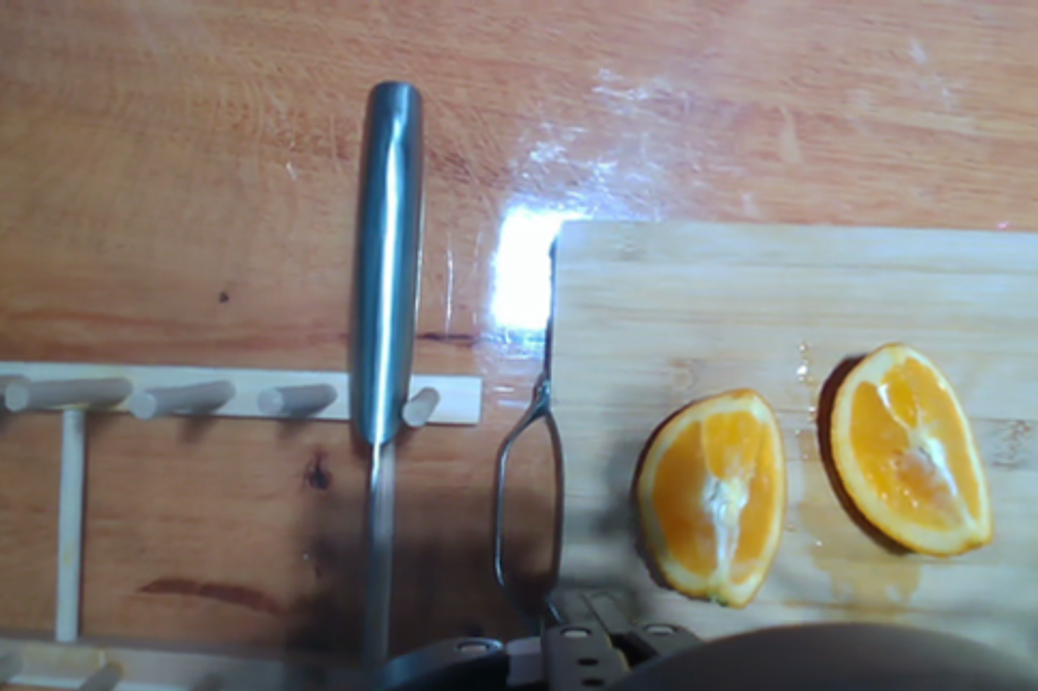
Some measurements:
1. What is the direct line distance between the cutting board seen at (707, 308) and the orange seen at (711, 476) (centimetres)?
7.2 cm
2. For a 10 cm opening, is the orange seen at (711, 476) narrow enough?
Yep
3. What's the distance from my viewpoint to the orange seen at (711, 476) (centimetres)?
35.6 cm
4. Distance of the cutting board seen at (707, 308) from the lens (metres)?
0.387 m
